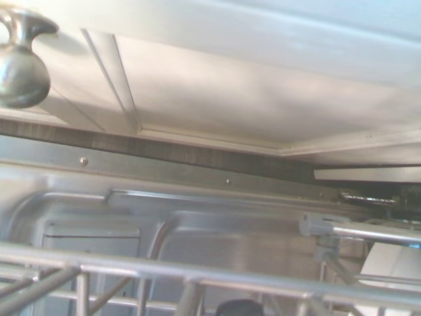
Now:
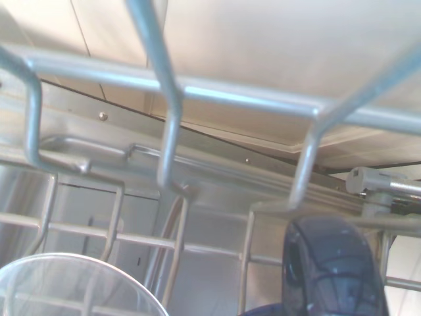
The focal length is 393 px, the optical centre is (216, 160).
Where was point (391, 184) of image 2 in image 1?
[333, 228]
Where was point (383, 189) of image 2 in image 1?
[328, 233]
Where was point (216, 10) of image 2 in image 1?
[169, 77]
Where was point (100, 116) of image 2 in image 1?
[81, 162]
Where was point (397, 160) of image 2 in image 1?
[381, 162]
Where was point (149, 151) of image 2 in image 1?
[128, 193]
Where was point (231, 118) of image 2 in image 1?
[217, 132]
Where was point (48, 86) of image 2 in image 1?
[29, 142]
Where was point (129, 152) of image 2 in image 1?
[108, 196]
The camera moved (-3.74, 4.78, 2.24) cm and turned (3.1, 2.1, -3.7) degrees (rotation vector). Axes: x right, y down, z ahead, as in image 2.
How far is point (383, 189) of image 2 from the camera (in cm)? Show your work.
In image 1: (328, 233)
Lens distortion: small
With the camera's turn undone = (328, 233) rotated by (-3.1, -2.1, 3.7) degrees = (308, 261)
Parallax in x = 308 − 383 = -75 px
Pixels from centre = 308 − 216 = 92 px
Depth = (focal length × move right − pixels from centre × move ahead) ÷ parallax = (393 × (-3.74) − 92 × 2.24) ÷ (-75) = (-1469.82 − 206.08) ÷ (-75) = -1675.9 ÷ (-75) = 22.3 cm
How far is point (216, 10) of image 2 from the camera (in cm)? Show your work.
In image 1: (169, 77)
Lens distortion: small
With the camera's turn undone = (169, 77) rotated by (-3.1, -2.1, 3.7) degrees = (160, 95)
Parallax in y = 95 − 10 = 85 px
Pixels from centre = 95 − 160 = -65 px
Depth = (focal length × move down − pixels from centre × move ahead) ÷ parallax = (393 × 4.78 − (-65) × 2.24) ÷ 85 = (1878.54 − (-145.6)) ÷ 85 = 2024.14 ÷ 85 = 23.8 cm
